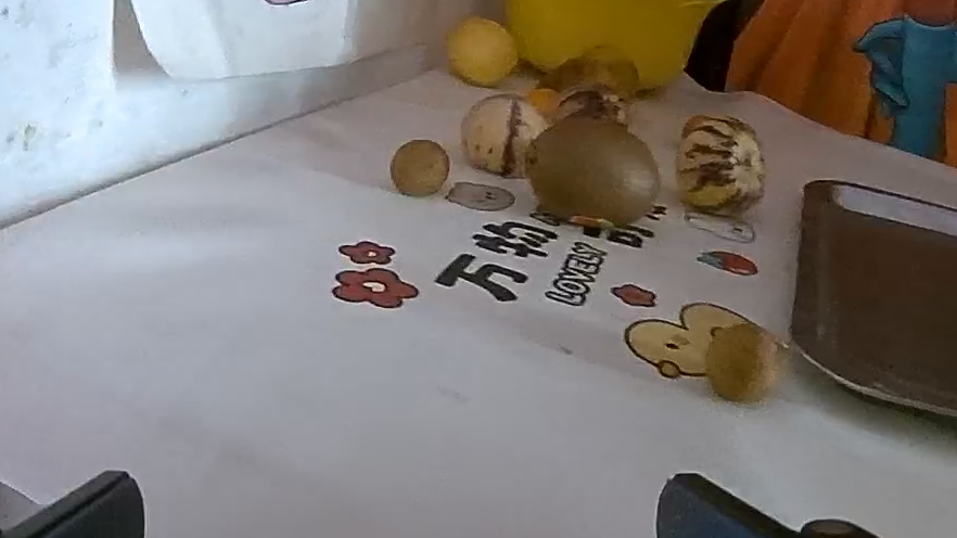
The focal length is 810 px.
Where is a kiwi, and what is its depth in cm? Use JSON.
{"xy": [595, 171], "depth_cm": 36.0}
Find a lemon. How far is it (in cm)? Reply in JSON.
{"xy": [480, 49], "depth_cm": 62.0}
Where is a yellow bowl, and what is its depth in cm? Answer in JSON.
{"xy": [558, 14], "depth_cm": 63.8}
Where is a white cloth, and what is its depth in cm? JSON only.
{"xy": [432, 484], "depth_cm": 20.2}
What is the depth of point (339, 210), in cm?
36.0
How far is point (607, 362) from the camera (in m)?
0.267
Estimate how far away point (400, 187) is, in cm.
38.7
